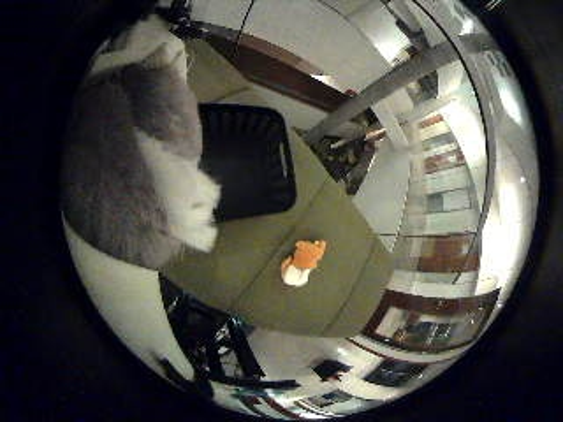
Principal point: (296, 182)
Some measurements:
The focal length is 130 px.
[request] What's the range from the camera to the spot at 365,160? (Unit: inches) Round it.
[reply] 217 inches
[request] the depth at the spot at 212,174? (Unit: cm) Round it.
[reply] 37 centimeters
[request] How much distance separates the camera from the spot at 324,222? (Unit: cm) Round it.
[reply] 57 centimeters
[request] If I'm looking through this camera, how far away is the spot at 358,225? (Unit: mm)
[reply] 683 millimeters
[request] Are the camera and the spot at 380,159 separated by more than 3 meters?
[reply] yes
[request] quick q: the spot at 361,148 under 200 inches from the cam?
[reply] no
